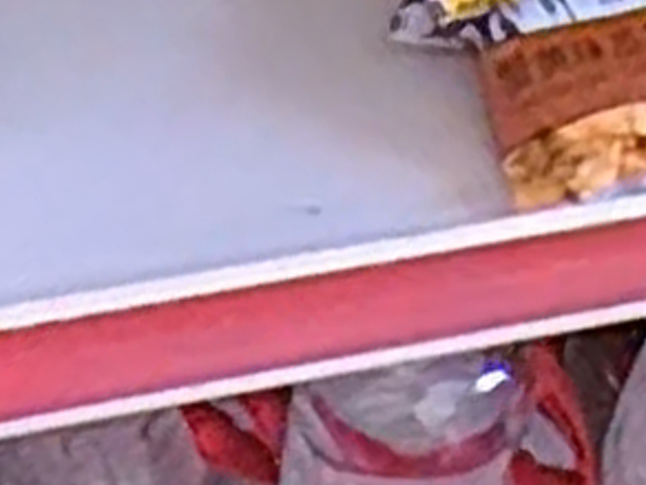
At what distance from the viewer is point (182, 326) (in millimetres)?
399

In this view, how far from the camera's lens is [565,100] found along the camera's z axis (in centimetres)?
40.8

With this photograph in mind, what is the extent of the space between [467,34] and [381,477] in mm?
207

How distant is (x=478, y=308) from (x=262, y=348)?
53 mm

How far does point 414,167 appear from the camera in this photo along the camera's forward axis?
41.9 cm

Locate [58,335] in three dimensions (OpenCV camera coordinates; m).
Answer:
(-0.061, 0.022, 0.395)

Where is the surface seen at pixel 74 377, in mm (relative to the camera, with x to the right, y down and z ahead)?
(-59, 32, 405)

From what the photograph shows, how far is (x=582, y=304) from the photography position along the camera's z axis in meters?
0.41

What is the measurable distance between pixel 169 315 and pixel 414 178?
2.75 inches

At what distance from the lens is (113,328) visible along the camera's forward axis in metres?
0.40

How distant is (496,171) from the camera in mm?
415

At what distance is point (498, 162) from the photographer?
415 mm

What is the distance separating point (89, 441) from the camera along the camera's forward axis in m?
0.63

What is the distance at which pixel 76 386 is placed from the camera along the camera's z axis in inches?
16.03

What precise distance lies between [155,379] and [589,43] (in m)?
0.13

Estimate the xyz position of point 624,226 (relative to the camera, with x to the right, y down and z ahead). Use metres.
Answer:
(0.072, -0.004, 0.399)

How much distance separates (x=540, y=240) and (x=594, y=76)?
0.144 feet
